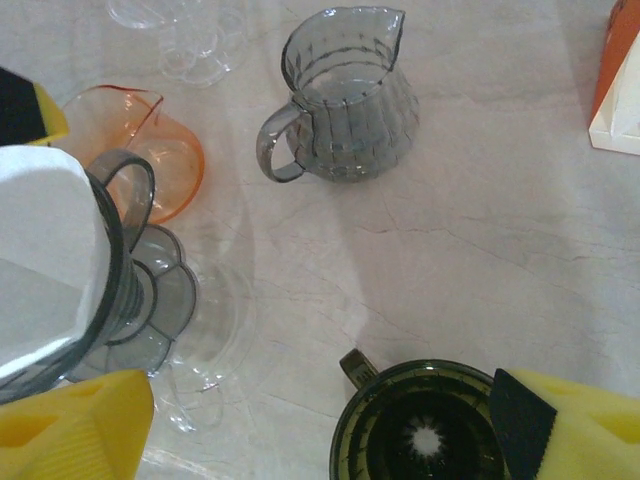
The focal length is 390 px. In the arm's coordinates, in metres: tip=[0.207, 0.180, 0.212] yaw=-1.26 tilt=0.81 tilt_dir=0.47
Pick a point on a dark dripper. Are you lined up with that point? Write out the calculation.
Dark dripper: pixel (425, 430)
Where the gripper would land, going straight down: (359, 384)
Offset right in the picture ≈ 0.036 m
Offset up in the picture ≈ -0.031 m
Picture right, in the arm's axes = (cos(yaw), sin(yaw)) = (cos(-1.26), sin(-1.26)) = (0.306, -0.952)
Picture up, in the arm's axes = (-sin(yaw), cos(yaw)) = (0.952, 0.306)
Move = offset right × picture right + offset up × picture up = 0.036 × (0.306, -0.952) + (-0.031) × (0.952, 0.306) = (-0.018, -0.044) m
Goal = tip + move = (0.207, 0.180) + (-0.018, -0.044) = (0.189, 0.136) m
Distance to move = √((-0.018)² + (-0.044)²) = 0.048 m
Lined up (within 0.02 m)? 0.048 ≥ 0.02, so no
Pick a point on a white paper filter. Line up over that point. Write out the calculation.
White paper filter: pixel (40, 250)
Where the gripper would land, going straight down: (359, 384)
Offset right in the picture ≈ -0.111 m
Offset up in the picture ≈ 0.049 m
Picture right, in the arm's axes = (cos(yaw), sin(yaw)) = (cos(-1.26), sin(-1.26)) = (0.306, -0.952)
Picture up, in the arm's axes = (-sin(yaw), cos(yaw)) = (0.952, 0.306)
Move = offset right × picture right + offset up × picture up = -0.111 × (0.306, -0.952) + 0.049 × (0.952, 0.306) = (0.013, 0.121) m
Goal = tip + move = (0.207, 0.180) + (0.013, 0.121) = (0.220, 0.301) m
Distance to move = √(0.013² + 0.121²) = 0.122 m
Already lined up (within 0.02 m)? 0.122 ≥ 0.02, so no
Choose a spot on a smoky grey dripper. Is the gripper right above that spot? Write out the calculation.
Smoky grey dripper: pixel (165, 295)
Where the gripper would land, going straight down: (359, 384)
Offset right in the picture ≈ -0.106 m
Offset up in the picture ≈ 0.048 m
Picture right, in the arm's axes = (cos(yaw), sin(yaw)) = (cos(-1.26), sin(-1.26)) = (0.306, -0.952)
Picture up, in the arm's axes = (-sin(yaw), cos(yaw)) = (0.952, 0.306)
Move = offset right × picture right + offset up × picture up = -0.106 × (0.306, -0.952) + 0.048 × (0.952, 0.306) = (0.013, 0.116) m
Goal = tip + move = (0.207, 0.180) + (0.013, 0.116) = (0.220, 0.296) m
Distance to move = √(0.013² + 0.116²) = 0.117 m
Lined up (within 0.02 m)? 0.117 ≥ 0.02, so no
